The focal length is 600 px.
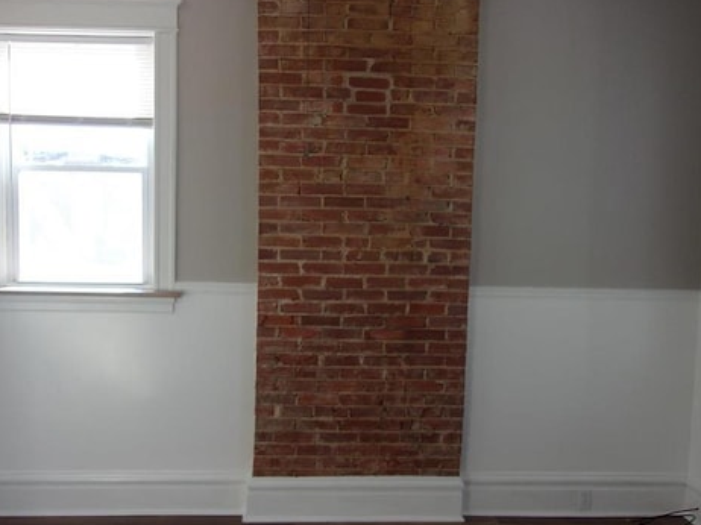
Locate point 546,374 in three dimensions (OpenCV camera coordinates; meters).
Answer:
(1.00, 0.57, 3.06)

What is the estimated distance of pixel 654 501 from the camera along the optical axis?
3.09 m

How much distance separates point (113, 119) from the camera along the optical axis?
2.91 metres

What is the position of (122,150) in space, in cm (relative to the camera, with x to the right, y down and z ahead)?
(-112, -55, 294)

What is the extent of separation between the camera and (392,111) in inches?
112

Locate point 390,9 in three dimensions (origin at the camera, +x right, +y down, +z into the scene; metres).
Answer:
(0.19, -1.18, 2.80)

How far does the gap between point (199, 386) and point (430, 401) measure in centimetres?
115

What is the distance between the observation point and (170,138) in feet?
9.40

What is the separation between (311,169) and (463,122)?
30.0 inches

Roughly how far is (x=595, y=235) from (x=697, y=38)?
1084 mm

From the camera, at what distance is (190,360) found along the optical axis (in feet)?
9.75

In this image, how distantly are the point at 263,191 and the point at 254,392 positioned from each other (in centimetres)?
99

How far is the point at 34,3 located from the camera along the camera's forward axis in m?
2.79

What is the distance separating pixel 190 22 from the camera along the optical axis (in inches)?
112

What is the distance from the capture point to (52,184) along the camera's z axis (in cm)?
294

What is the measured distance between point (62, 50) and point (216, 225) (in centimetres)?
111

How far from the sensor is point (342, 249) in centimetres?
287

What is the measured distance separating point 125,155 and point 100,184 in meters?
0.19
